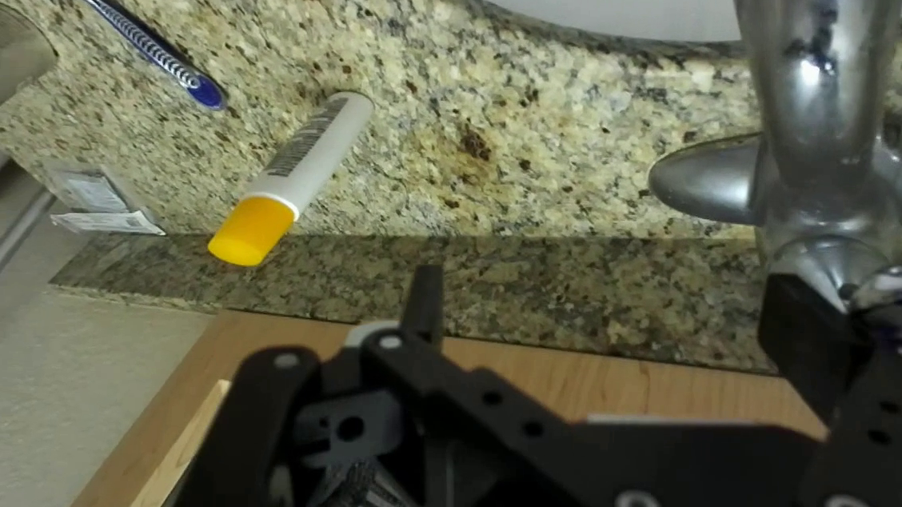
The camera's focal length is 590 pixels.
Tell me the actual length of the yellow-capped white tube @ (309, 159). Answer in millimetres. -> 117 mm
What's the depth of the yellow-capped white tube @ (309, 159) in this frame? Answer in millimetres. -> 299 mm
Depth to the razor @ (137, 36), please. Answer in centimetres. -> 35.9 cm
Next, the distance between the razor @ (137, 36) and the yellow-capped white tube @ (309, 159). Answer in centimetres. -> 16.1 cm
